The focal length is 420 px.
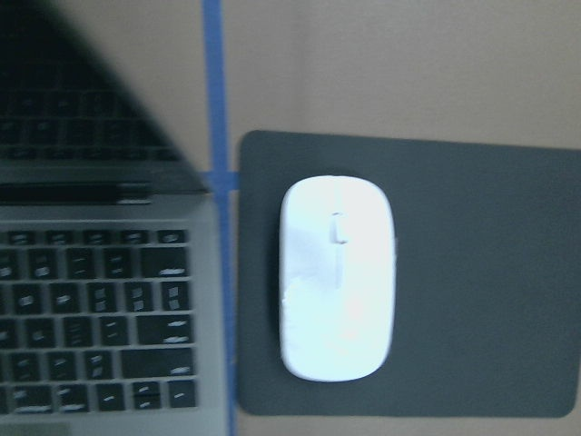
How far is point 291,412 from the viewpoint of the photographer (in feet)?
0.83

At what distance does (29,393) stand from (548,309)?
0.31 m

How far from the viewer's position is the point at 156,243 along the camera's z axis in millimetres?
230

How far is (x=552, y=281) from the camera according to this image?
0.851 feet

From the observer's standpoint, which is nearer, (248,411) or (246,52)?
(246,52)

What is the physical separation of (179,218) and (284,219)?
2.27 inches

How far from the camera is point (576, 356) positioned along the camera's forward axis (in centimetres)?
26.6

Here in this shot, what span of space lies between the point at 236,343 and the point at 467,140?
181mm

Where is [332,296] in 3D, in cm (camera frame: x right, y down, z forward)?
(2.4, 4.3, 23.6)

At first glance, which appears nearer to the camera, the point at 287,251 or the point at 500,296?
the point at 287,251

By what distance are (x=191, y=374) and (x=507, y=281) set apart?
197 millimetres

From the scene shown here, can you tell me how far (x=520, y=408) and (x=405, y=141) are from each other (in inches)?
7.32

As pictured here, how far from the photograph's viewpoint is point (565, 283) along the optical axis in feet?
0.85

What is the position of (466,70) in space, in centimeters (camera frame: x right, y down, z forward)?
(10.0, -8.5, 23.9)

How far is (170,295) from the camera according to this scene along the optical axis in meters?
0.23

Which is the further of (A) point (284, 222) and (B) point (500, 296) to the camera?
(B) point (500, 296)

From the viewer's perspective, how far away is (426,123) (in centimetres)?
24.3

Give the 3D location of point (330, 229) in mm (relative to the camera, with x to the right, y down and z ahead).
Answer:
(22, 5, 232)

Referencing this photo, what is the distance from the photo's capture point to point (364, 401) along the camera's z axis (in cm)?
25.6

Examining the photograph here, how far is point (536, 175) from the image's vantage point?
0.822 feet
